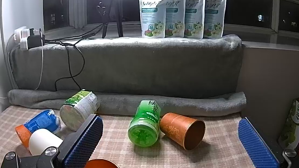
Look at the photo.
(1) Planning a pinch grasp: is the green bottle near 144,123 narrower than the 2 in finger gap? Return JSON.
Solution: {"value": false}
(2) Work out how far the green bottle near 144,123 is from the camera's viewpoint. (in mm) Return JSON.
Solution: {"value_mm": 318}
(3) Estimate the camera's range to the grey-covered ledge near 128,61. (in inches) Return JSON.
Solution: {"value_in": 17}
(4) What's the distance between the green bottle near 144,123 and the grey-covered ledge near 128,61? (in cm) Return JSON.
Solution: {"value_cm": 19}
